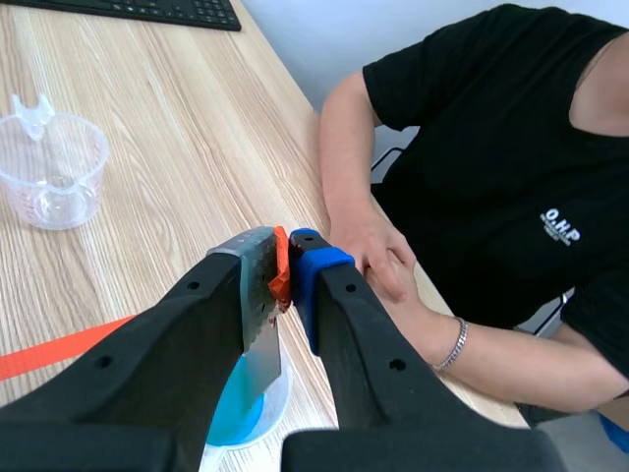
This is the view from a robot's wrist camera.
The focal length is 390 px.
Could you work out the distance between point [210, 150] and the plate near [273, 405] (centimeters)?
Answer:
34.7 centimeters
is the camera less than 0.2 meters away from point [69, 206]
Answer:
No
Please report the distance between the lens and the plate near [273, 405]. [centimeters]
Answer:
31.7 centimeters
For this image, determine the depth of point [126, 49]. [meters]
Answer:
0.571 meters
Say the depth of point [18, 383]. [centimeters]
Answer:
30.5 centimeters
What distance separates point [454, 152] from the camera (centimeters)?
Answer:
54.7 centimeters
